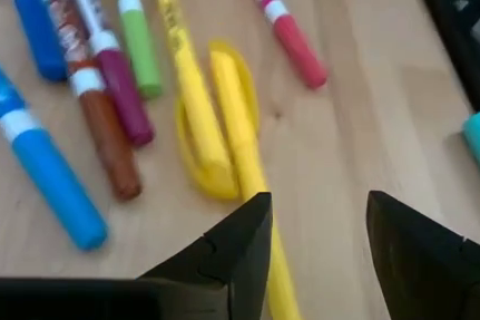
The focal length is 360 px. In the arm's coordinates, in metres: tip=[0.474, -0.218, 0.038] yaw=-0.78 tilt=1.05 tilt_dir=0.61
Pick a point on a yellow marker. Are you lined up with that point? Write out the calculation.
Yellow marker: at (207, 161)
Going straight down, the gripper lands at: (279, 247)
Offset right in the image ≈ -0.030 m
Offset up in the image ≈ 0.029 m
Image right, in the arm's axes = (cos(yaw), sin(yaw)) = (cos(-0.78), sin(-0.78)) = (0.711, -0.703)
Image up, in the arm's axes = (-sin(yaw), cos(yaw)) = (0.703, 0.711)
Move = offset right * image right + offset up * image up = -0.030 * (0.711, -0.703) + 0.029 * (0.703, 0.711) = (-0.001, 0.042) m
Goal = tip + move = (0.474, -0.218) + (-0.001, 0.042) = (0.473, -0.176) m
Distance to move = sqrt((-0.001)^2 + 0.042^2) = 0.042 m
Lined up (within 0.02 m)? 0.042 >= 0.02, so no
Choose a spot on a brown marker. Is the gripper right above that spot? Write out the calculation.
Brown marker: at (110, 138)
Going straight down, the gripper lands at: (279, 247)
Offset right in the image ≈ -0.067 m
Offset up in the image ≈ 0.032 m
Image right, in the arm's axes = (cos(yaw), sin(yaw)) = (cos(-0.78), sin(-0.78)) = (0.711, -0.703)
Image up, in the arm's axes = (-sin(yaw), cos(yaw)) = (0.703, 0.711)
Move = offset right * image right + offset up * image up = -0.067 * (0.711, -0.703) + 0.032 * (0.703, 0.711) = (-0.025, 0.070) m
Goal = tip + move = (0.474, -0.218) + (-0.025, 0.070) = (0.449, -0.148) m
Distance to move = sqrt((-0.025)^2 + 0.070^2) = 0.074 m
Lined up (within 0.02 m)? 0.074 >= 0.02, so no
